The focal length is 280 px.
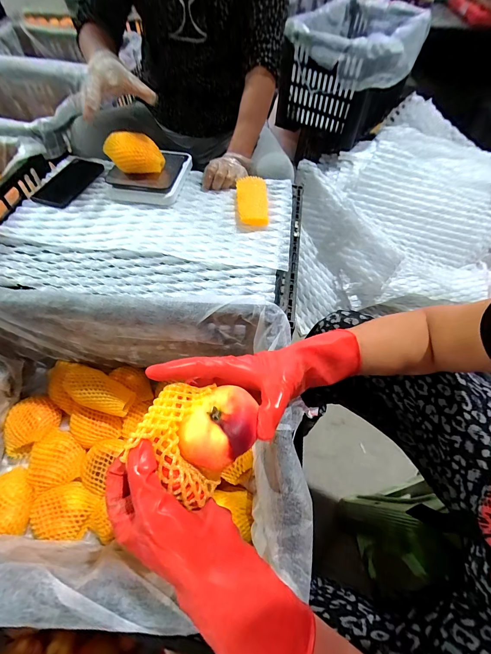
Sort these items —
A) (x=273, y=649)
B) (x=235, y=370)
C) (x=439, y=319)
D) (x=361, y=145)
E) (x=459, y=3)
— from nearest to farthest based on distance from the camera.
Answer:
(x=273, y=649)
(x=235, y=370)
(x=439, y=319)
(x=361, y=145)
(x=459, y=3)

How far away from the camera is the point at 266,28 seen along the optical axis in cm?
62.2

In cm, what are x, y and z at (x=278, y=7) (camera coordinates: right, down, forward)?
(7.2, -68.4, 60.5)

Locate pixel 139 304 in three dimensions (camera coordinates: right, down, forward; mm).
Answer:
(-146, -31, 388)

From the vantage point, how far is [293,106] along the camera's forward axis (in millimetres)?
1125

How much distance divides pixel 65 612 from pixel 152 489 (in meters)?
0.158

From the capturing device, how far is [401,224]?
978mm

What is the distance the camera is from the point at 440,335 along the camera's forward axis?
1.123 feet

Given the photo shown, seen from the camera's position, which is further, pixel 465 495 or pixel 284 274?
pixel 284 274

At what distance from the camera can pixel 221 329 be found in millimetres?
435

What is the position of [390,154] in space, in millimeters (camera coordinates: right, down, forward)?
(483, -574, 942)

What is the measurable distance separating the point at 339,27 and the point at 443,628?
1.764 metres

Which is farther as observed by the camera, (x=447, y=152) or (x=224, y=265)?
(x=447, y=152)

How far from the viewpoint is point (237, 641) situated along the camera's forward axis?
178mm

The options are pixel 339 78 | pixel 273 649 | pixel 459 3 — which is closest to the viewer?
pixel 273 649

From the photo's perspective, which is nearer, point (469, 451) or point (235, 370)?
point (235, 370)

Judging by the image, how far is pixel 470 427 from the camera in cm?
37.2

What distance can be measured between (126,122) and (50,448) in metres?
0.828

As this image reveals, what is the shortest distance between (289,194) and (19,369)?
0.647m

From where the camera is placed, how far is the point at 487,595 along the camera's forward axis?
0.302 m

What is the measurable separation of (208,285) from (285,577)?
15.75 inches

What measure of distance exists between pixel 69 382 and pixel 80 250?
24.5cm

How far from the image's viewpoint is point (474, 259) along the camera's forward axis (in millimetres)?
1082
